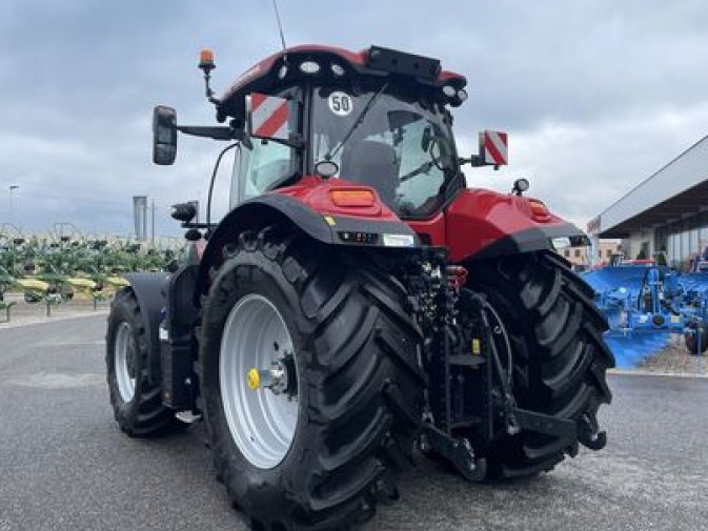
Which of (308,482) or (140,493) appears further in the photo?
(140,493)

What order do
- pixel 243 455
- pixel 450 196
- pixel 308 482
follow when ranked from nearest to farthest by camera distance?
1. pixel 308 482
2. pixel 243 455
3. pixel 450 196

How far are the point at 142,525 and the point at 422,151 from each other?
8.20 feet

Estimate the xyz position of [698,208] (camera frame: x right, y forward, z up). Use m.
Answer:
(13.37, 26.82, 2.21)

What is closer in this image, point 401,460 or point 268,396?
point 401,460

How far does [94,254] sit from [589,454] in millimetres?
21227

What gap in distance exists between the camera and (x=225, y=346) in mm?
3647

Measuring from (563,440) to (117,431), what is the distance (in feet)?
10.8

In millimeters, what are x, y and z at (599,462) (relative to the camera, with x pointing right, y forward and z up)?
(1540, 4328, -1237)

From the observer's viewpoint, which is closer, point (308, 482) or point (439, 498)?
point (308, 482)

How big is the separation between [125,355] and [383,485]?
9.86 ft

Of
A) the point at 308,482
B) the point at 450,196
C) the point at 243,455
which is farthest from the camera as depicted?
the point at 450,196

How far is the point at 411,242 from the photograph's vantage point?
2.96 metres

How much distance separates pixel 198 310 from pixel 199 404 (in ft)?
1.91

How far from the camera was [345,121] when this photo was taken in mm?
3693

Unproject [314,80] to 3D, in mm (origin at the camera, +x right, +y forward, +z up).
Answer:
(-218, 3662, 1006)

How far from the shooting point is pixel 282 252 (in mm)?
3037

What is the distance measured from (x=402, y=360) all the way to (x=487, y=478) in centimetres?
139

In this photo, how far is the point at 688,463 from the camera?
14.2 ft

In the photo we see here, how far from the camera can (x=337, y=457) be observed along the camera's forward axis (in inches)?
111

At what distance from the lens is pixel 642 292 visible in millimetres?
9007

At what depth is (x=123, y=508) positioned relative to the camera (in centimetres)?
343

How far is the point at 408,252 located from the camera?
10.8 feet
